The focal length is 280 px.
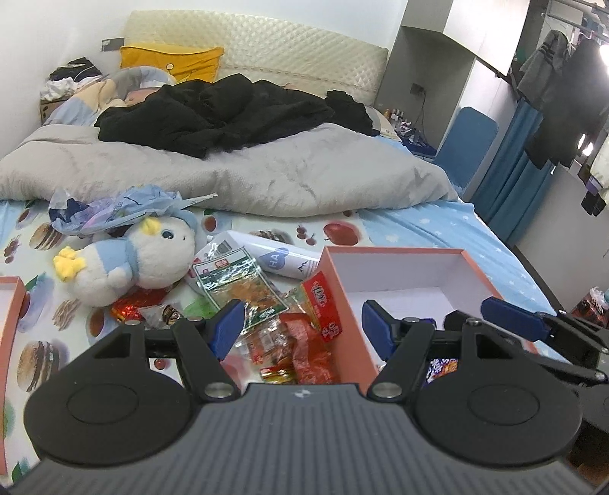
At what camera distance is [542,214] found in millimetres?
1769

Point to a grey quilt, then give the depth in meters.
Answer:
[235,171], 0.602 meters

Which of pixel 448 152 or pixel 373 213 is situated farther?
pixel 448 152

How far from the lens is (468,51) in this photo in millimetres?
1397

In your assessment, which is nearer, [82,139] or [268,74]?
[82,139]

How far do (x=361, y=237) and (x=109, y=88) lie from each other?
125.7 cm

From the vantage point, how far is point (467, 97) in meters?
1.592

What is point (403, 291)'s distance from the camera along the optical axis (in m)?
0.575

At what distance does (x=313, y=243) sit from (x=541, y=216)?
2.306 m

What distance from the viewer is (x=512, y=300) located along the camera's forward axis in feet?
2.062

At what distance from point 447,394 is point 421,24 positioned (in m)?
2.113

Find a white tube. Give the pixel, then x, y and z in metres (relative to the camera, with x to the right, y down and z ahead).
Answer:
(277, 259), at (-0.047, 0.035, 0.499)

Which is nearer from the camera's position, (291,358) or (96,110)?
(291,358)

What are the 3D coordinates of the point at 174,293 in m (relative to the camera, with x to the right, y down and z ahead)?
(-0.219, 0.090, 0.439)

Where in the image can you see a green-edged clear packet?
(240,285)

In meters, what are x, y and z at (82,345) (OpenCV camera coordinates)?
(-0.329, 0.158, 0.305)

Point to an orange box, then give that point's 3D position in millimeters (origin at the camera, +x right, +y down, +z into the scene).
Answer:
(396, 252), at (166, 24, 498)

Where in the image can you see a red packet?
(321, 301)

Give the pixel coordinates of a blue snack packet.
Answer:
[441,367]

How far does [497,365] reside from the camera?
6.0 centimetres

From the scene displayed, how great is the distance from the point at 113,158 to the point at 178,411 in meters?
0.702

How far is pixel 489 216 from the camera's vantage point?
2172mm

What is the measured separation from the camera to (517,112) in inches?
67.93
